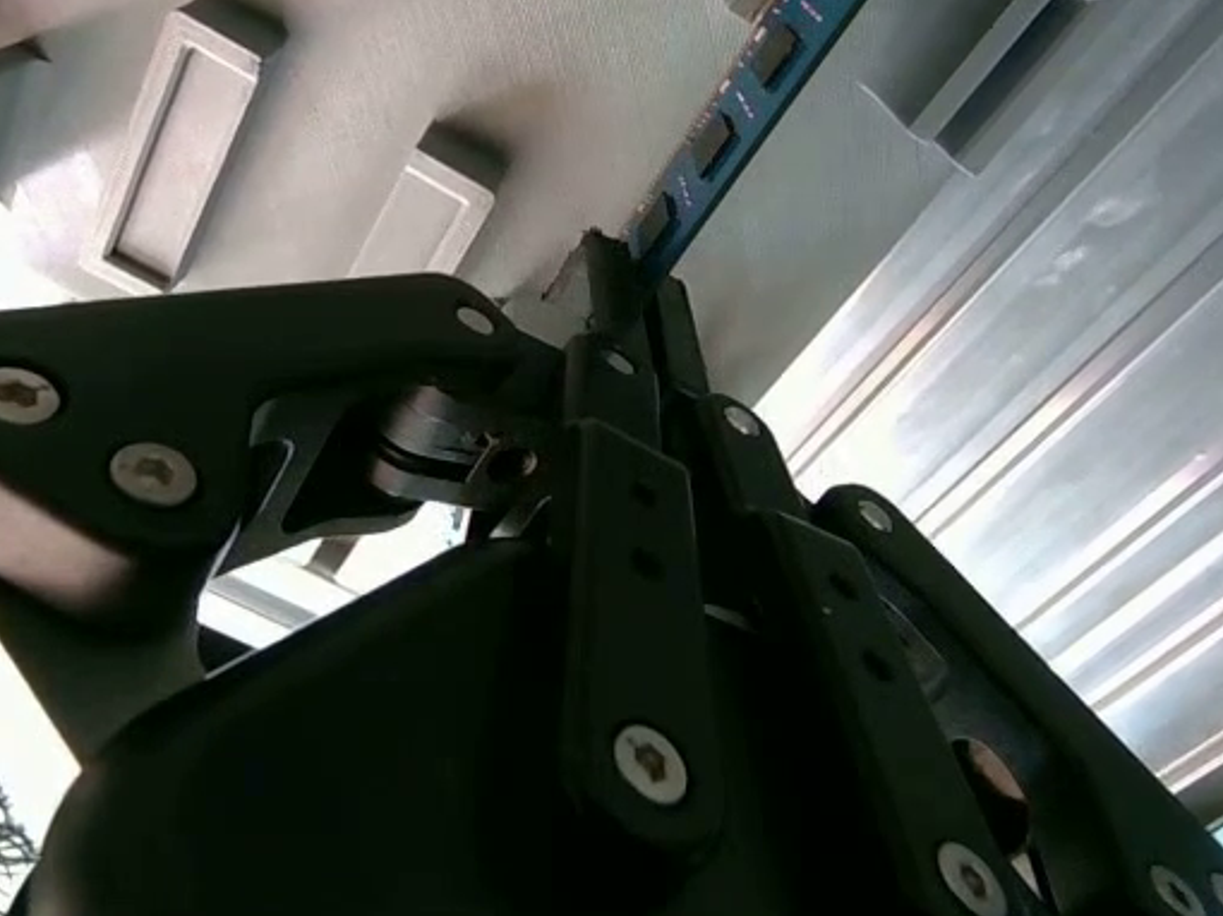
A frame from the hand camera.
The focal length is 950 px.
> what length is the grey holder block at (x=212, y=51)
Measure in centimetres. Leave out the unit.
6.0
